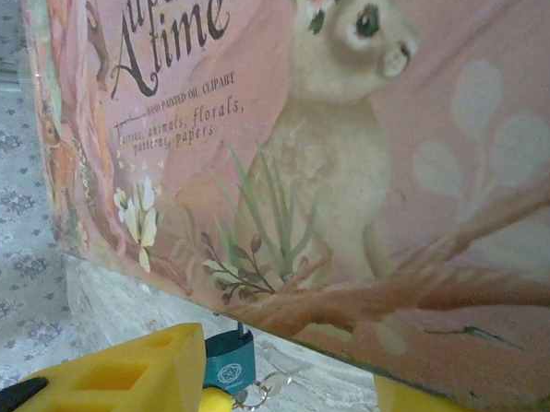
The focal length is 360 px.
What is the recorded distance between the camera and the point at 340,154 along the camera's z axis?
0.206 ft

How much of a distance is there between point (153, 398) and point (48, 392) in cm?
1.8

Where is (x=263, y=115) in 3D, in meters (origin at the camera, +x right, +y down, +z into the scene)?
(-0.002, -0.019, 0.075)

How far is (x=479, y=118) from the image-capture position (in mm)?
46

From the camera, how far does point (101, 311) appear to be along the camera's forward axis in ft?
1.529

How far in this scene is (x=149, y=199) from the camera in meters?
0.121

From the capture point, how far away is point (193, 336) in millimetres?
85

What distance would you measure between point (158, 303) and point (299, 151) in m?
0.302

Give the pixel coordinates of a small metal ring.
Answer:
(257, 393)

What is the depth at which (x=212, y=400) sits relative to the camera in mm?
145

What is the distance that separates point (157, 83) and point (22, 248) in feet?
2.194

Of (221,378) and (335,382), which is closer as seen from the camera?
(221,378)

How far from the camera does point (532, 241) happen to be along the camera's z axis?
0.139 feet

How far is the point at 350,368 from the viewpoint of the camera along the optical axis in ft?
0.581

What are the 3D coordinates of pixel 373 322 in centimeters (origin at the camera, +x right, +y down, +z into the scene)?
(1.7, 2.0, 6.2)

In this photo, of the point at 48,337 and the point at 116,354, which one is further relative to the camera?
the point at 48,337

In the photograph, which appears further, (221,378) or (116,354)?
(221,378)
